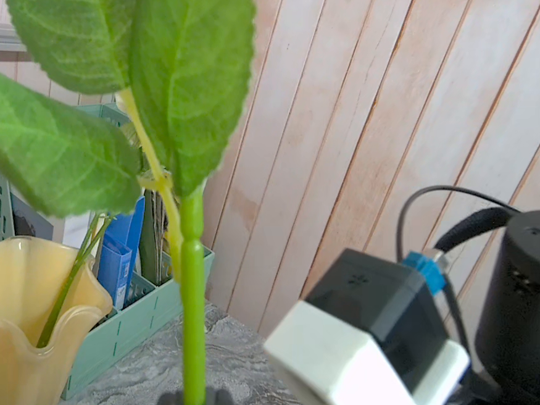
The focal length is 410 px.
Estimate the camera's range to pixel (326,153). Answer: 68.5 cm
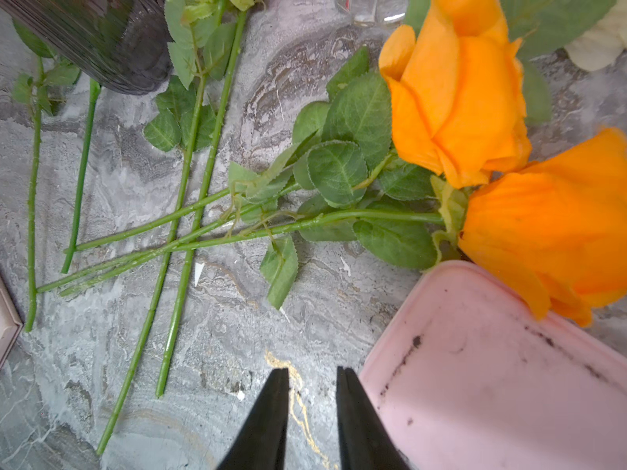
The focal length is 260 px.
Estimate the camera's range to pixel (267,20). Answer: 22.3 cm
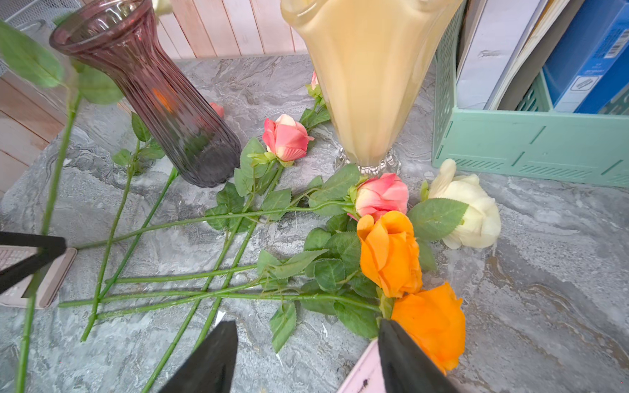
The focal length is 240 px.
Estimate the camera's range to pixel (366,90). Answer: 18.7 cm
